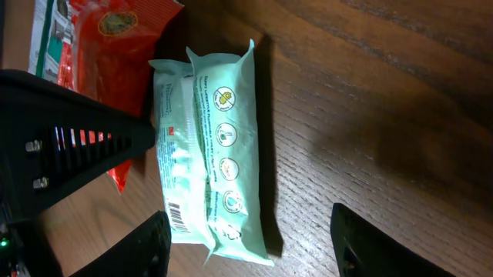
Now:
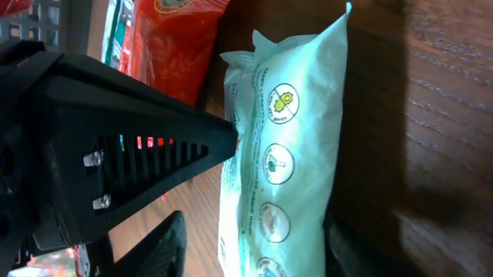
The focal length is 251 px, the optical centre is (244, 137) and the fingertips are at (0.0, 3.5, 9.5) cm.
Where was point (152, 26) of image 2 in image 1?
[99, 47]
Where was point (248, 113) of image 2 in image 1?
[187, 105]
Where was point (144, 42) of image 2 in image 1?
[91, 60]
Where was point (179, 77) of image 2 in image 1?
[126, 89]
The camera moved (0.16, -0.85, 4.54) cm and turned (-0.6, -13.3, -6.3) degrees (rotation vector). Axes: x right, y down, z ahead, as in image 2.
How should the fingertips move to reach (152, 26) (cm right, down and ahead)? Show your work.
Match in image 1: (99, 47)
Lens distortion: small, but there's too little parallax to triangulate reliably
Depth by eye ≈ 14.3 cm
Right of the camera = (x - centre x) * depth / focal length = (152 - 244) * 14.3 / 251 = -5.2 cm
Down from the camera = (y - centre y) * depth / focal length = (26 - 137) * 14.3 / 251 = -6.3 cm
From the fingertips = (right, down, depth) - fingertips = (-5.2, -6.3, 14.3) - (0.0, 3.5, 9.5) = (-5.2, -9.8, 4.8) cm
If I closed now, would that point be between the fingertips? no
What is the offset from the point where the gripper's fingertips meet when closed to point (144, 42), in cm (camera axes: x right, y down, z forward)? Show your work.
Match in image 1: (91, 60)
Lens distortion: small
Corrected for the turn = (91, 60) rotated by (0.6, 13.3, 6.3) degrees = (170, 53)
Parallax in x = 170 - 144 = 26 px
Pixels from centre = 170 - 244 = -74 px
Depth = (focal length * move right - pixels from centre * move ahead) / parallax = (251 * 0.16 - (-74) * 4.54) / 26 = (40.16 - (-335.96)) / 26 = 376.12 / 26 = 14.5 cm
Right of the camera = (x - centre x) * depth / focal length = (144 - 244) * 14.5 / 251 = -5.8 cm
Down from the camera = (y - centre y) * depth / focal length = (42 - 137) * 14.5 / 251 = -5.5 cm
From the fingertips = (right, down, depth) - fingertips = (-5.8, -5.5, 14.5) - (0.0, 3.5, 9.5) = (-5.8, -9.0, 5.0) cm
If I closed now, would that point be between the fingertips? no
